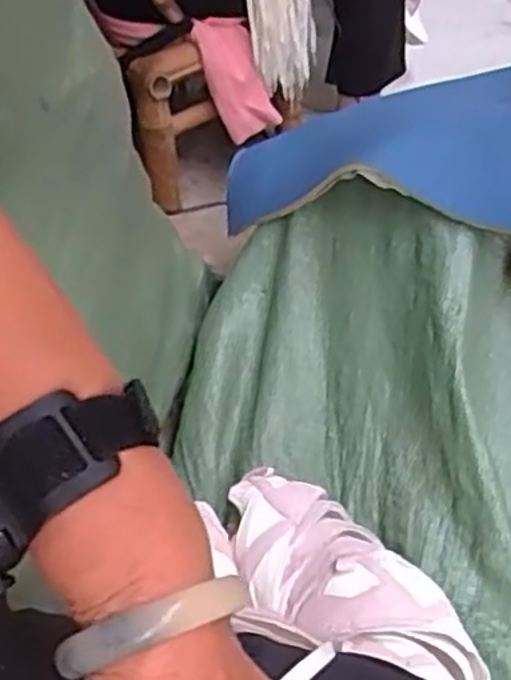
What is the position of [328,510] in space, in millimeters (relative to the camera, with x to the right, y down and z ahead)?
(71, 162, 747)

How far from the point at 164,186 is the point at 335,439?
1.836 feet

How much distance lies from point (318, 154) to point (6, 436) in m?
0.733

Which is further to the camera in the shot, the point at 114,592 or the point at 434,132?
the point at 434,132

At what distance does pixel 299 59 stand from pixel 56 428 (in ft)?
3.475

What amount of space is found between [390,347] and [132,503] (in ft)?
1.943

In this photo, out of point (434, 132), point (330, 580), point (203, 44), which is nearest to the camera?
point (330, 580)

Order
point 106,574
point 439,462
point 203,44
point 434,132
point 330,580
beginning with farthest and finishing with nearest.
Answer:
1. point 203,44
2. point 434,132
3. point 439,462
4. point 330,580
5. point 106,574

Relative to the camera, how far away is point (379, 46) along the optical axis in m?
1.365

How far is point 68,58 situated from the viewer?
24.93 inches

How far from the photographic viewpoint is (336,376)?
34.14 inches

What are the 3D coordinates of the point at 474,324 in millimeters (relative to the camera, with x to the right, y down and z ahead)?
(232, -16, 820)

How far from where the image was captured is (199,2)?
3.694 ft

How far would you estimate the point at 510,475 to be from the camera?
78.4 centimetres

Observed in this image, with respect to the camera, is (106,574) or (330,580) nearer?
(106,574)

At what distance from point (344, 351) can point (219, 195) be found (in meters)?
0.538

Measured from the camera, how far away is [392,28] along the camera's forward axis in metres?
1.329

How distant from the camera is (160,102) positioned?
1156 millimetres

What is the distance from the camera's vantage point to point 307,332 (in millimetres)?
876

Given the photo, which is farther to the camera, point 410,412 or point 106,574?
point 410,412

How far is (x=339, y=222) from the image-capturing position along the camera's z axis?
2.891ft

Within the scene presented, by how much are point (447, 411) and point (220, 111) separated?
0.661 meters

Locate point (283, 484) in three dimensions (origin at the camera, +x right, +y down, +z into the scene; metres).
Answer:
(0.029, 0.139, 0.757)
